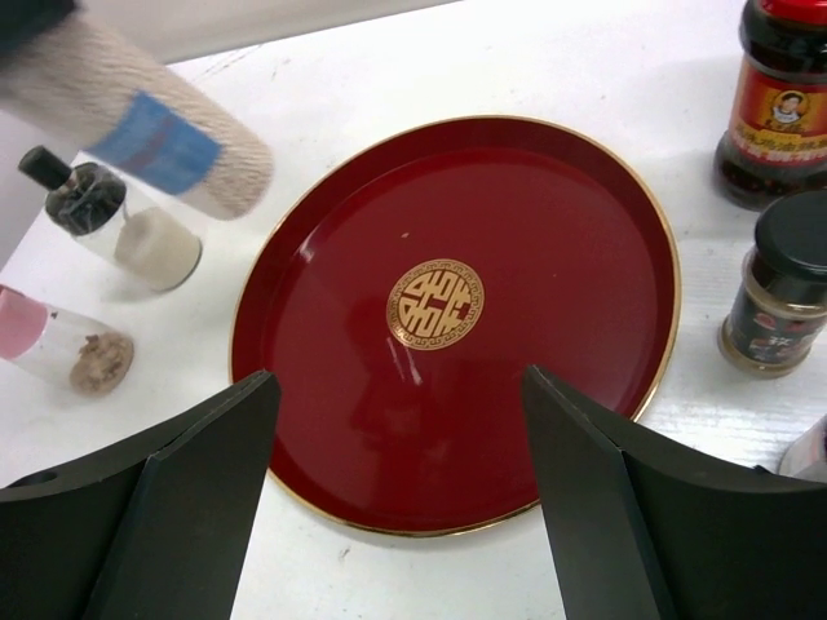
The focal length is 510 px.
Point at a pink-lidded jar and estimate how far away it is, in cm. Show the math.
Position in the image: (65, 348)
Edge pixels: (45, 379), (70, 312)
Size in the image = sqrt((70 - 45)^2 + (379 - 312)^2) = 72 px
True size ≈ 5.8 cm
Depth = focal length * true size / size in the image = 510 * 5.8 / 72 = 41.1 cm
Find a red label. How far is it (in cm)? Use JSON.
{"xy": [779, 116], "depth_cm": 24.5}
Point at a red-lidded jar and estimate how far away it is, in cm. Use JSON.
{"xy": [770, 155], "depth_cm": 26.6}
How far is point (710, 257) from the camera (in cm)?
30.2
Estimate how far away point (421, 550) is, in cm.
28.4
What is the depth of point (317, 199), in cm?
42.0
